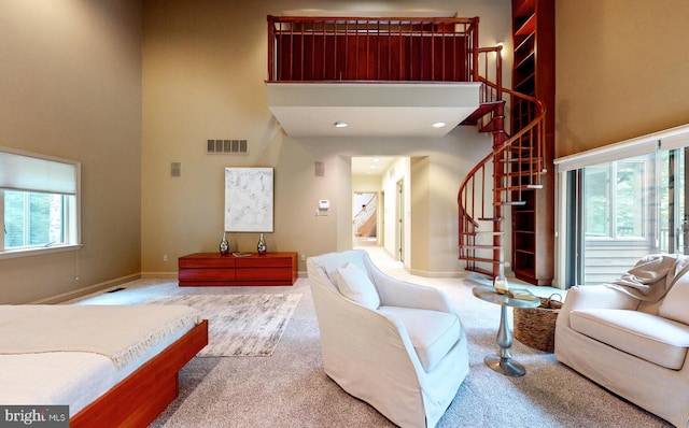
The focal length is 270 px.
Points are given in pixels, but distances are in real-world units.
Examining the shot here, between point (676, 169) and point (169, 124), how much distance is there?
7.02 m

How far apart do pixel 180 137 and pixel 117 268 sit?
245 cm

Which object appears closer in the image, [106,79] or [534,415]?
[534,415]

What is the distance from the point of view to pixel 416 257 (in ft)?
16.9

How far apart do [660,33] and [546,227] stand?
2496 millimetres

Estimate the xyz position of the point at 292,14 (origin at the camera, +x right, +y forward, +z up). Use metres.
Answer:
(-0.96, 4.98, 3.67)

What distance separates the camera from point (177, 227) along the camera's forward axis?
496cm

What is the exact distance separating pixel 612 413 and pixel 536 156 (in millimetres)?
3658

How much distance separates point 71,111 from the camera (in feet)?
12.0

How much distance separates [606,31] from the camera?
343 centimetres

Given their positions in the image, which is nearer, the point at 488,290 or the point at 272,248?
the point at 488,290

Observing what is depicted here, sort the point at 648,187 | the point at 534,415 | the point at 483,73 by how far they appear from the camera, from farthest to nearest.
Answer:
1. the point at 483,73
2. the point at 648,187
3. the point at 534,415

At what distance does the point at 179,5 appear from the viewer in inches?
194

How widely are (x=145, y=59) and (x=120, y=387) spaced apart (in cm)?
577

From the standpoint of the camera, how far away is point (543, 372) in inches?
77.2

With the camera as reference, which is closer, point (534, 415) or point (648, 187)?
point (534, 415)

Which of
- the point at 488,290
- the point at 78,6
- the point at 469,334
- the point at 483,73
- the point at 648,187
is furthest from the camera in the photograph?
the point at 483,73

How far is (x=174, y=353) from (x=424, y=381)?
145 centimetres

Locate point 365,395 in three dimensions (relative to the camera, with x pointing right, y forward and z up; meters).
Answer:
(0.12, 1.60, -1.07)

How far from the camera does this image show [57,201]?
3596 millimetres

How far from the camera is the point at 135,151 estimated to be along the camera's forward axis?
4.77 meters

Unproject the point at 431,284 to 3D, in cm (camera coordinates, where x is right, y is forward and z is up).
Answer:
(143, 447, -116)

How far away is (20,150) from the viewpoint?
3.09 metres
